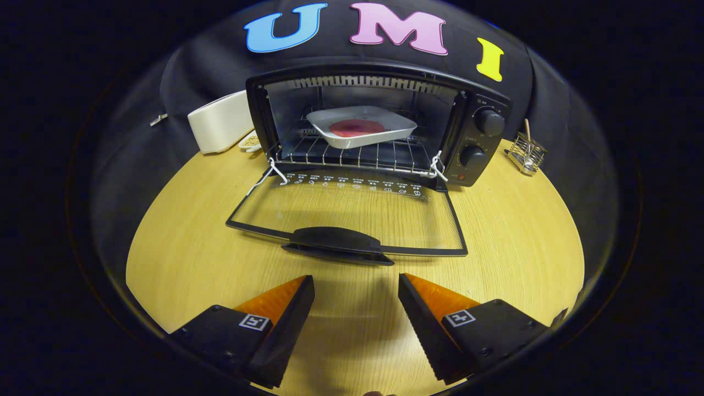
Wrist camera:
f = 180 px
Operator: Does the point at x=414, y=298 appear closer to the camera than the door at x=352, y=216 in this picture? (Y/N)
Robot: Y
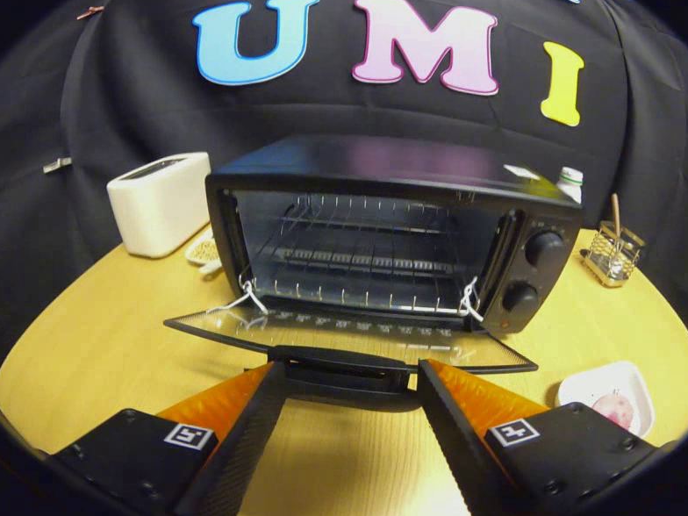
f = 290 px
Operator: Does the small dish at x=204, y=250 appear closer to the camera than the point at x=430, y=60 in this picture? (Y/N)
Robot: Y
